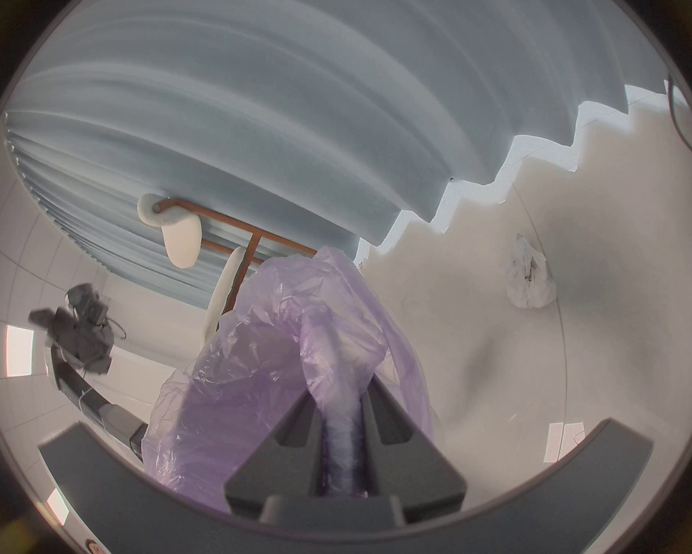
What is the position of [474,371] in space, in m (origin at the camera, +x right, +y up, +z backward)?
(0.234, -0.174, -0.288)

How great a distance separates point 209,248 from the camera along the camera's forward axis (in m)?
0.787

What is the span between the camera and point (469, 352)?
1.015 ft

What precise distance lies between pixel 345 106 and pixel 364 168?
0.128m

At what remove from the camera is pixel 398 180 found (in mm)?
386

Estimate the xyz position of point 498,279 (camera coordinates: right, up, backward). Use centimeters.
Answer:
(29.2, -0.6, -30.5)

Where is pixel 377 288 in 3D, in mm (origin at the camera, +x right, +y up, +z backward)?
(102, -36, -610)

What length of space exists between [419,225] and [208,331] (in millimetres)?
658

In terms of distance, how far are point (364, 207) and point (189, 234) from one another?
67.5 cm

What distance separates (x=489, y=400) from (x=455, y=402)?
0.066 metres

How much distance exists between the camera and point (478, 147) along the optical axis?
272 millimetres

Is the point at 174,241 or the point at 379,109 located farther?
the point at 174,241

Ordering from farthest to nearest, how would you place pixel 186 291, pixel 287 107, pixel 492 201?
pixel 186 291
pixel 492 201
pixel 287 107

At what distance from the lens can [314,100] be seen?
26.2 centimetres

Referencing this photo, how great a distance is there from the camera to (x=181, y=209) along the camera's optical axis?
456 millimetres

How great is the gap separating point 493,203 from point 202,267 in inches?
56.30

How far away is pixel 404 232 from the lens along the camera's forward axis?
1.881ft

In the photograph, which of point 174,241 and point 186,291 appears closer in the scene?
point 174,241

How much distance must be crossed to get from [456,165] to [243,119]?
48.8 centimetres

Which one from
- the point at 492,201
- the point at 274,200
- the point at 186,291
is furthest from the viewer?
the point at 186,291

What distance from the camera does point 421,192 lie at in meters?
0.418

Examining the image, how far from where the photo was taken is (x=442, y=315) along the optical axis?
38.5cm
